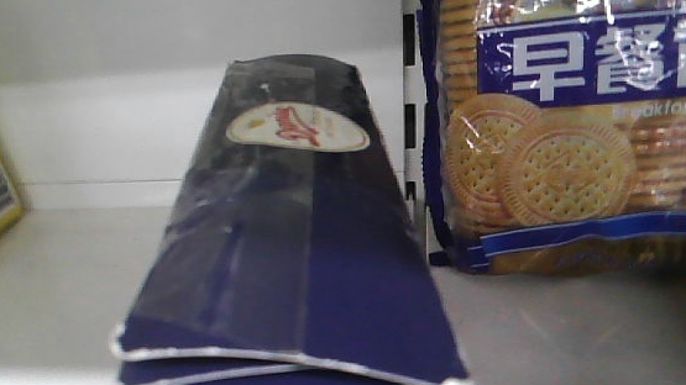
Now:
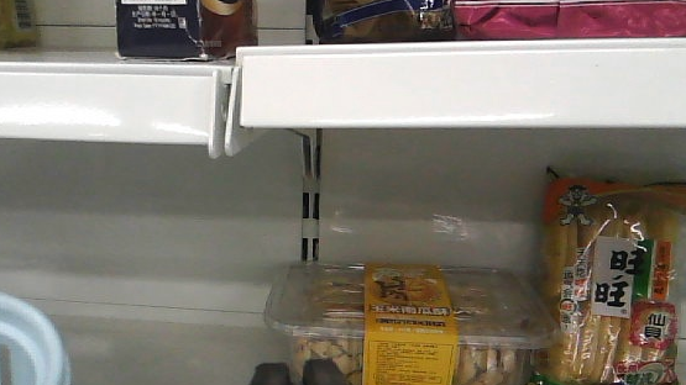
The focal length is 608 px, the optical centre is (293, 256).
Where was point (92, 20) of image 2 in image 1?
[95, 177]
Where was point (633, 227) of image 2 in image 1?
out of view
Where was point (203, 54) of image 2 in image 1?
out of view
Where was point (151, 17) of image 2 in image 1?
out of view
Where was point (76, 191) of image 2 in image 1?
hidden
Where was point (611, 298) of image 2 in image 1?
out of view
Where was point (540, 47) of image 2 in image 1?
out of view
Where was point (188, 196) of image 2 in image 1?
hidden
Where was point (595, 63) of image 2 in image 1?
out of view
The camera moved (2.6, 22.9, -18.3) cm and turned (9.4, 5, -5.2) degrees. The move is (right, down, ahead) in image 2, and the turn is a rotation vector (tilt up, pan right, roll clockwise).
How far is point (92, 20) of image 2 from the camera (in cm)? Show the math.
Match in image 1: (95, 177)
Lens distortion: small
Corrected for the turn = (95, 177) rotated by (-9.4, -5, 5.2) degrees = (41, 256)
Disparity in y = 256 − 20 = 236 px
Pixels from centre = 256 − 256 = 0 px
Depth = (focal length × move down − pixels from centre × move ahead) / disparity = (608 × 22.9 − 0 × (-18.3)) / 236 = (13923.2 − 0) / 236 = 13923.2 / 236 = 59.0 cm
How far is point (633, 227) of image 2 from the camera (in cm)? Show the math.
Match in image 1: out of view, so can't triangulate
Estimated depth ≈ 54.1 cm
